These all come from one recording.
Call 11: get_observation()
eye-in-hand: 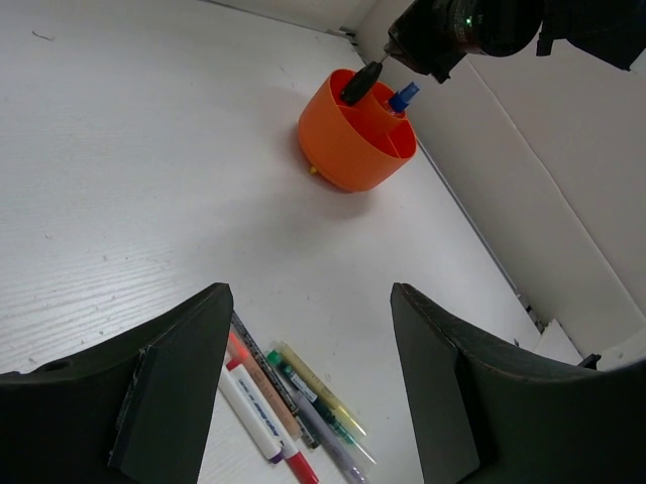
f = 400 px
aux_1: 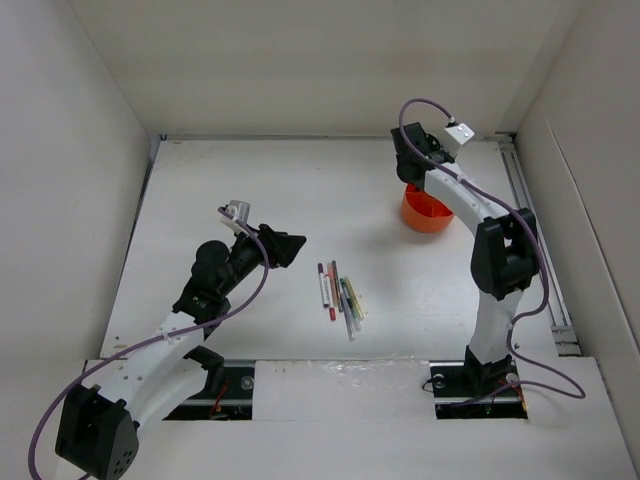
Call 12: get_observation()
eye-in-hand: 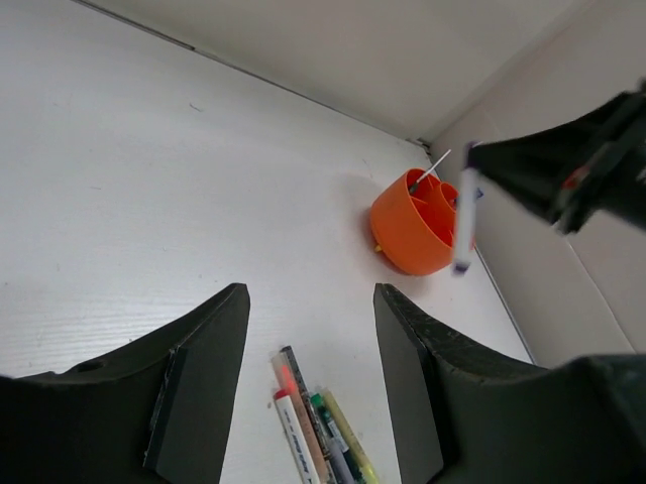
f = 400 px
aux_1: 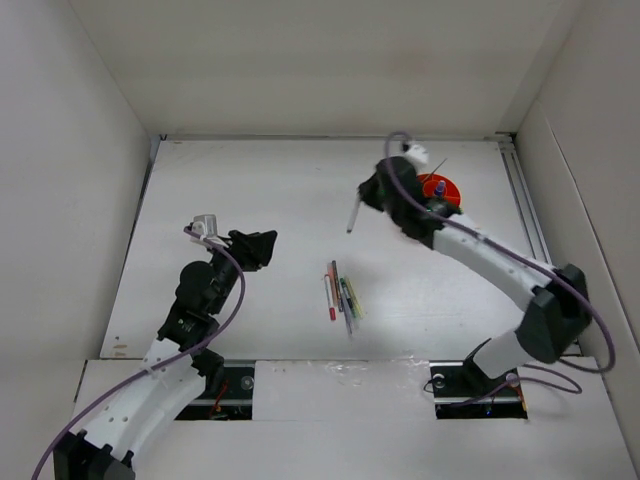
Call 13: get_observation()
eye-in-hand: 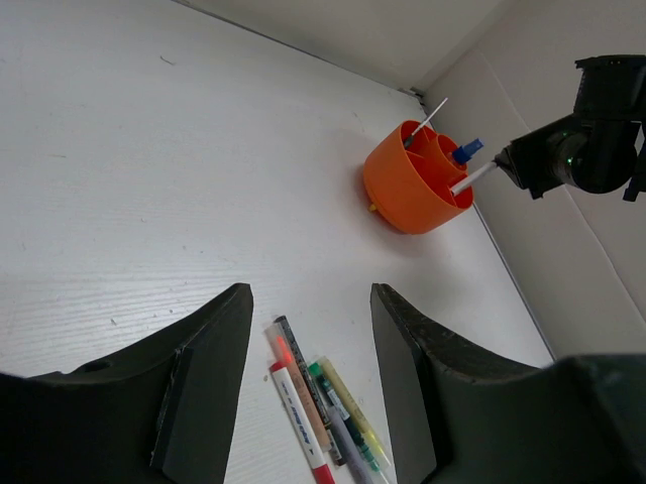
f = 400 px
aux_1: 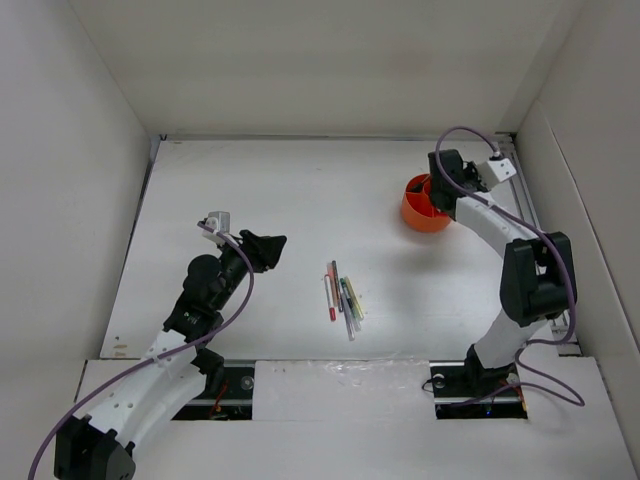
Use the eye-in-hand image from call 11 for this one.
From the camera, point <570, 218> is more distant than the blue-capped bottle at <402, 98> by 215 mm.
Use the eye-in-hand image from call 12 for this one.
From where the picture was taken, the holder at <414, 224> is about 525 mm away.
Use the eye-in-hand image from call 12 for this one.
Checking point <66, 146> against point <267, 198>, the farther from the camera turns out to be point <267, 198>.
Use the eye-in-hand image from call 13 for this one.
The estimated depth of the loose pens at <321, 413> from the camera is 351 mm.
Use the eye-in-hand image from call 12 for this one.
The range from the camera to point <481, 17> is 680 mm.
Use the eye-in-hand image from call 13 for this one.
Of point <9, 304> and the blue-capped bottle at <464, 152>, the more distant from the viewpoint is the blue-capped bottle at <464, 152>.
